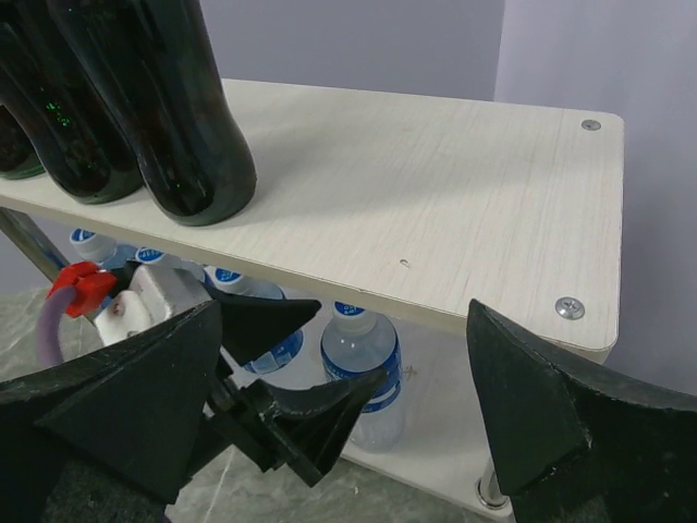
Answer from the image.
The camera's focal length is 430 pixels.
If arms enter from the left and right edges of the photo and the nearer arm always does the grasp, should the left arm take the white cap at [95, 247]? yes
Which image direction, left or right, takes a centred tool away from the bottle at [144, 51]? right
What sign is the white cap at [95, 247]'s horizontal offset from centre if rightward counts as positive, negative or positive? negative
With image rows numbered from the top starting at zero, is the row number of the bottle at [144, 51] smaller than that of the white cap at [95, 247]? yes
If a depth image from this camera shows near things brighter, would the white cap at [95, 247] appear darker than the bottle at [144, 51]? yes
